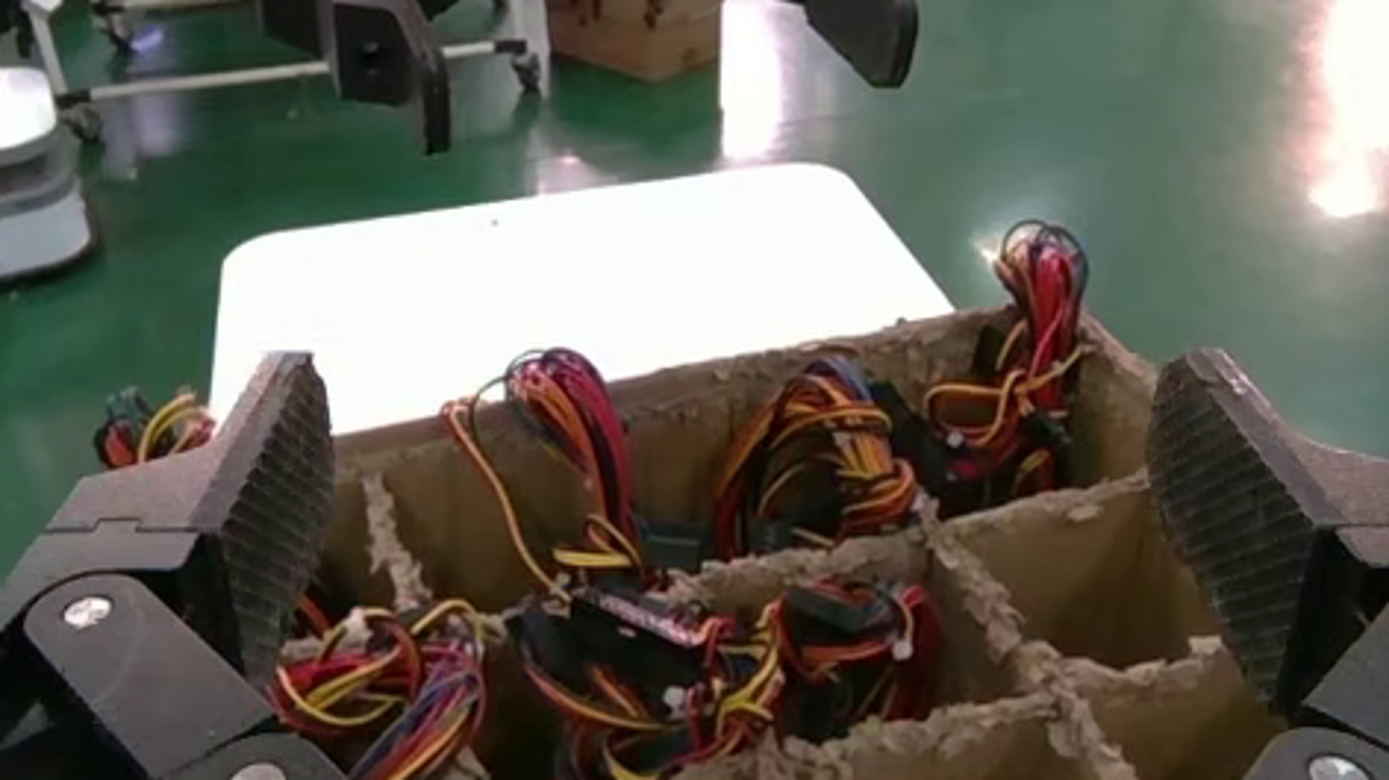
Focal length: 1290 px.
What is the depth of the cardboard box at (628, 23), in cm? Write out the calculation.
Actual span ≈ 43.8 cm
Edges: (548, 23), (719, 23)
Span in the image = 719 − 548 = 171 px
Depth = focal length × actual span / span in the image = 1290 × 43.8 / 171 = 330.4 cm
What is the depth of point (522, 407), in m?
0.480
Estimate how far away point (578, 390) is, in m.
0.466
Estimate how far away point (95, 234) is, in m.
2.675
